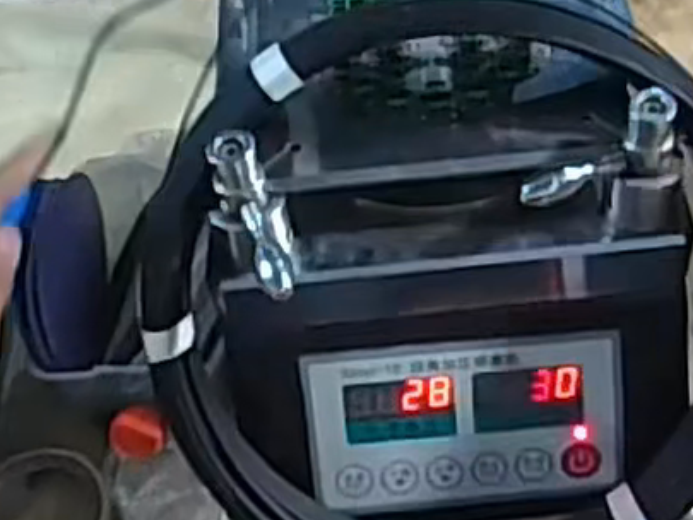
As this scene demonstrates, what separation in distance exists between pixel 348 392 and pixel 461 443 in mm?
61

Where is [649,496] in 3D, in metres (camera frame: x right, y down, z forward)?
(0.141, 0.111, 0.529)

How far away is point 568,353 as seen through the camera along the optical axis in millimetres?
543

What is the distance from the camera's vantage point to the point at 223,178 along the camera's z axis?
1.569 ft

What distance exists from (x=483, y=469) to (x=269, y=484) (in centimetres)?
10.5

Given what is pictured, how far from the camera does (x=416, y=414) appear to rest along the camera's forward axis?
551mm

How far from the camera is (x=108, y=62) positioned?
0.93 metres

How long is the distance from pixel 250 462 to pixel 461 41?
21.8 centimetres

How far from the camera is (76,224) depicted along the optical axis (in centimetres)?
72.8

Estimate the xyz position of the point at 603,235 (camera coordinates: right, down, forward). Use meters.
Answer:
(0.115, -0.011, 0.505)

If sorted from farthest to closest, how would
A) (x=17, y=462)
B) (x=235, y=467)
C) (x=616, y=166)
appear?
(x=17, y=462) > (x=235, y=467) > (x=616, y=166)

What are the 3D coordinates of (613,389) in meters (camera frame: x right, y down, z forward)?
(0.128, 0.062, 0.544)

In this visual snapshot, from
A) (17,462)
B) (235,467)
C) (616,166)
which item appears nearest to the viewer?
(616,166)

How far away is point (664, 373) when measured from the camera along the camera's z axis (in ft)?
1.77

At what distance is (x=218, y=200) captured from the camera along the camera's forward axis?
0.48 m

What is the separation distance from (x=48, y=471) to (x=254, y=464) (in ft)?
0.82

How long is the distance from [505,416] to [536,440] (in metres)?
0.02

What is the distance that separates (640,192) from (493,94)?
0.08m

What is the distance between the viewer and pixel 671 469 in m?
0.53

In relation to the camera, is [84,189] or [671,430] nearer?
[671,430]

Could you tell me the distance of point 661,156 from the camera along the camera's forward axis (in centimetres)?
47.5

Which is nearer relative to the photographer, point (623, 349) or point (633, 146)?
point (633, 146)
